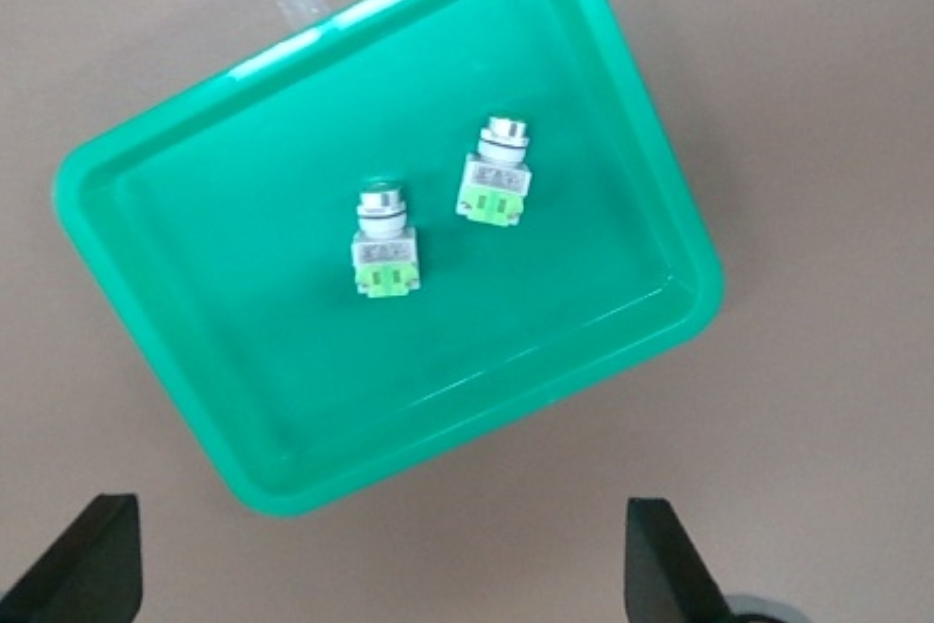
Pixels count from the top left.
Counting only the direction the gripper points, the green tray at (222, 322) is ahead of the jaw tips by 0.352 metres.
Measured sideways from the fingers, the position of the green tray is 0.126 metres to the left.
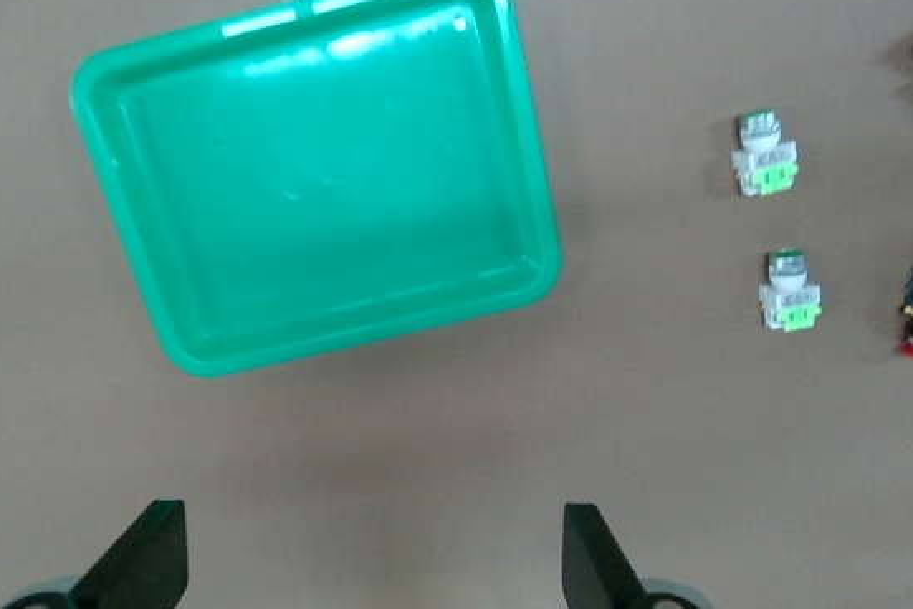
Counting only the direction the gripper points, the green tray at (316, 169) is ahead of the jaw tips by 0.361 metres.
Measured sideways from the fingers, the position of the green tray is 0.071 metres to the left.
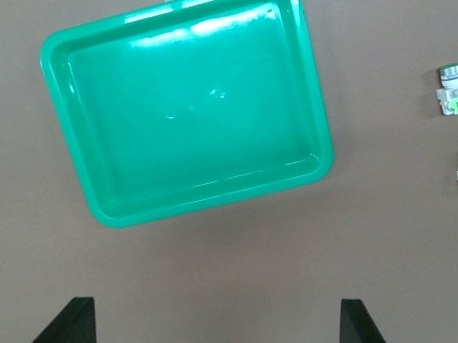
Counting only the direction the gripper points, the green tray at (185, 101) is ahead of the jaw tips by 0.399 metres.
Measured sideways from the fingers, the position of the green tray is 0.070 metres to the left.
